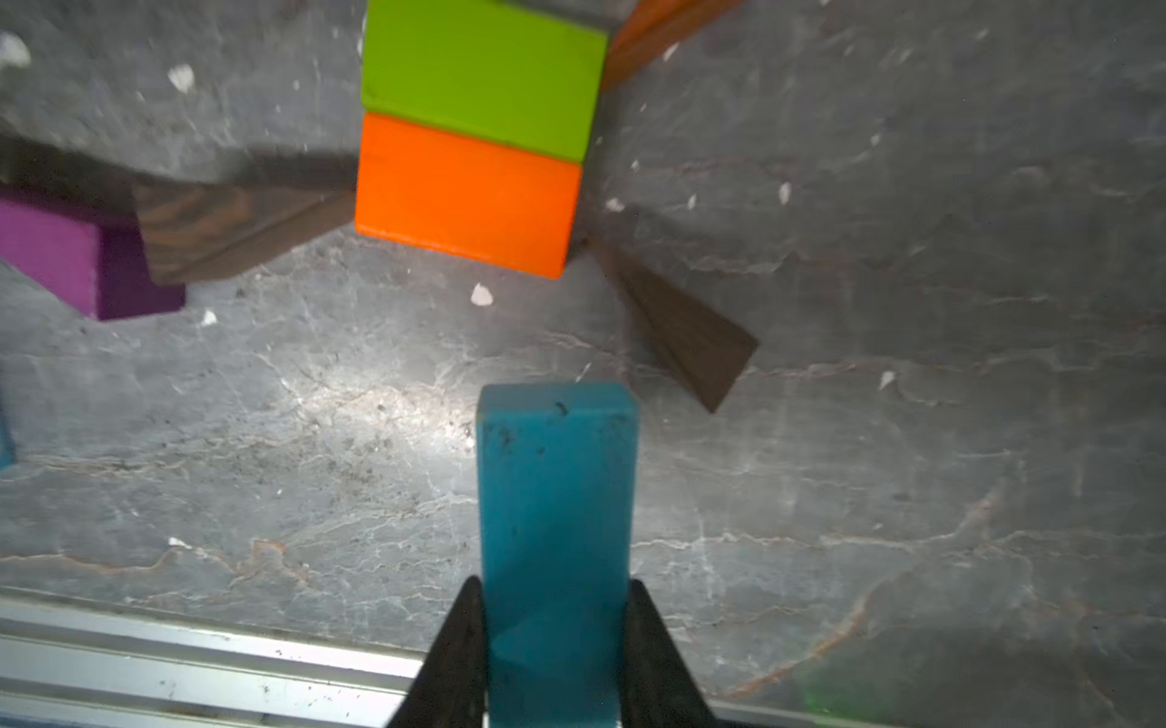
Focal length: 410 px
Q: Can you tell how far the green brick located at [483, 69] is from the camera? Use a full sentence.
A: The camera depth at the green brick located at [483, 69] is 106 mm.
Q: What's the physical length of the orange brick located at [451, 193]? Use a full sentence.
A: The longest side of the orange brick located at [451, 193] is approximately 59 mm.
